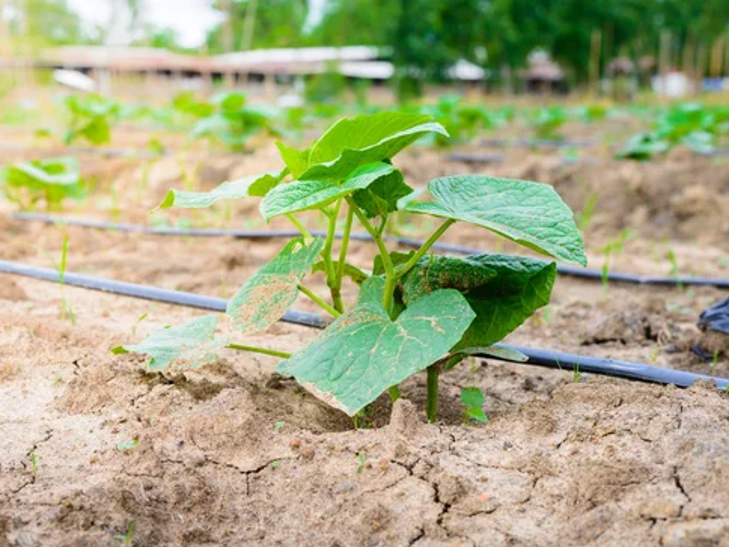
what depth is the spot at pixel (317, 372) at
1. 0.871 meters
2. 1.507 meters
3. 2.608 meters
1.

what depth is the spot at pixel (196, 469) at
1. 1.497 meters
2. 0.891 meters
2.

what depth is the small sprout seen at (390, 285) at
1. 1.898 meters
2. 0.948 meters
2.

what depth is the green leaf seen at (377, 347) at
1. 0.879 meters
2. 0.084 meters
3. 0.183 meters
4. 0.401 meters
1.

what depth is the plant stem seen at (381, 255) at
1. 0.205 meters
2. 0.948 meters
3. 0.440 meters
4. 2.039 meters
2.

